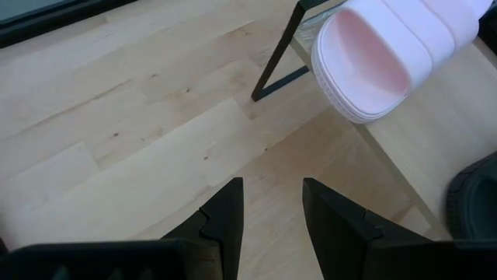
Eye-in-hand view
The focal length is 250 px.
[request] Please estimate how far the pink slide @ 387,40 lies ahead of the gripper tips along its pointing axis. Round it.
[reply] Close to 4 in.
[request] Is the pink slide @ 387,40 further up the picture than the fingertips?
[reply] Yes.
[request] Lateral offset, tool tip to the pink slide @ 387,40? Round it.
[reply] My estimate is 4 in to the right.
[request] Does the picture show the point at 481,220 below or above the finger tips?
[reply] The point at 481,220 appears below the finger tips in the picture.
